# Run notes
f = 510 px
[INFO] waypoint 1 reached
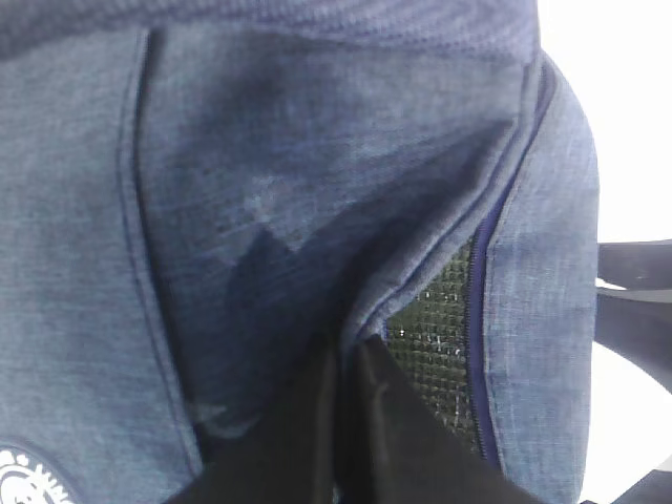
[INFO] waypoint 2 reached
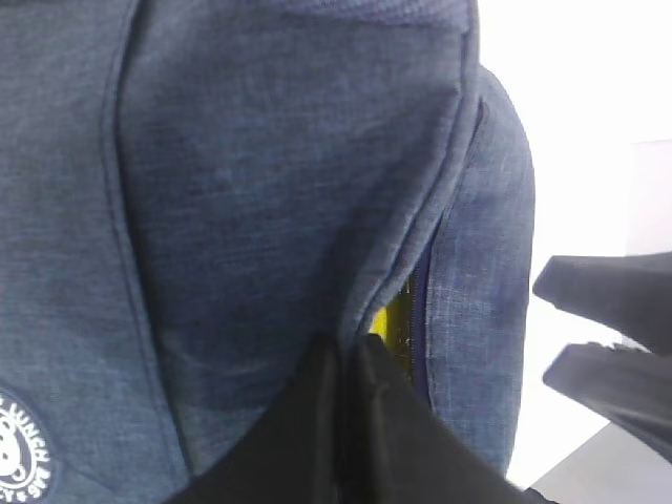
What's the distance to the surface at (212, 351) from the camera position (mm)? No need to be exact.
119
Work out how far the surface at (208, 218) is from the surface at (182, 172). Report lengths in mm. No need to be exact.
11
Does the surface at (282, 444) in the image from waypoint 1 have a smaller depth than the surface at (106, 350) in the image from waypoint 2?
yes
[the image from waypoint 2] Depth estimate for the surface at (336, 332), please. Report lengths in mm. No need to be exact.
115
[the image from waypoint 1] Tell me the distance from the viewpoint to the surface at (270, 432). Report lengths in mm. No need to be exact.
78
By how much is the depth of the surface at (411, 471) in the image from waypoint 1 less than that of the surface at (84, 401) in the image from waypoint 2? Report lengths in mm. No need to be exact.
56
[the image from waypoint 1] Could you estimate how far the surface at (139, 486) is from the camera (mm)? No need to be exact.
127
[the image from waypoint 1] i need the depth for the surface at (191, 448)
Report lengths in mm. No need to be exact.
126
